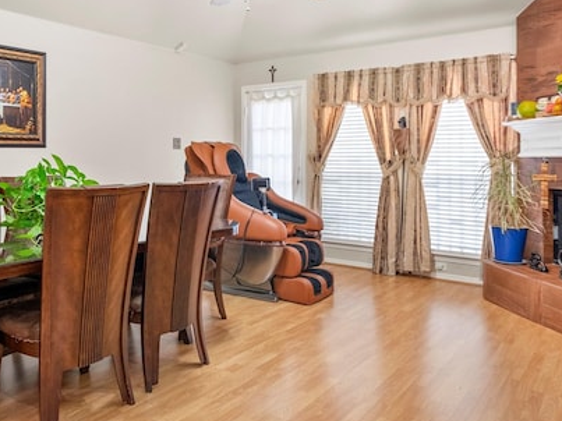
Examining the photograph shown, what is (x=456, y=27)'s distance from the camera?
16.5ft

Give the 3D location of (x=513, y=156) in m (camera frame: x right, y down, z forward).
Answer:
(2.19, -0.52, 4.81)

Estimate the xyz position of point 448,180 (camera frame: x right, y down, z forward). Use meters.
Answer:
(1.75, -0.33, 5.32)

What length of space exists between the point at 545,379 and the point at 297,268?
6.65 feet

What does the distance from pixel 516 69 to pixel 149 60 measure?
3793mm

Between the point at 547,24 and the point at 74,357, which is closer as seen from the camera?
the point at 74,357

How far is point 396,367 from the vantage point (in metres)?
3.09

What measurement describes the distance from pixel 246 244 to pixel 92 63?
2428 mm

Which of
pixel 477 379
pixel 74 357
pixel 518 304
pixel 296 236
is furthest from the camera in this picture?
pixel 296 236

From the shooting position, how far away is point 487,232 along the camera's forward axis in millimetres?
5018

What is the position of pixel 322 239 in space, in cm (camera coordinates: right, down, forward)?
(50, 35, 613)

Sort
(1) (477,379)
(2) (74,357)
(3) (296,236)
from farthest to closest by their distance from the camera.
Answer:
(3) (296,236) > (1) (477,379) > (2) (74,357)

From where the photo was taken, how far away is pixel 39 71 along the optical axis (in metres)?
4.25

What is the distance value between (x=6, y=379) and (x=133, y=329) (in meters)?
1.05

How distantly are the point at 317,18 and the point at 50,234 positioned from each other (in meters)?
4.20

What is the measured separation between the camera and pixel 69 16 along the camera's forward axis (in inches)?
172

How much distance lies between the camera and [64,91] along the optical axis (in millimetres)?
4512

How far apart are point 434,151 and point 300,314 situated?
96.1 inches

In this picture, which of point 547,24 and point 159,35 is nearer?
point 547,24

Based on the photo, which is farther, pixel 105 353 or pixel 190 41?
pixel 190 41

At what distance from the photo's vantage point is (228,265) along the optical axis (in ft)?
15.3

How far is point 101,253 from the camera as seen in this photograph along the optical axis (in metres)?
2.24

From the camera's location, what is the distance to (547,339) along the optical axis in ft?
12.0
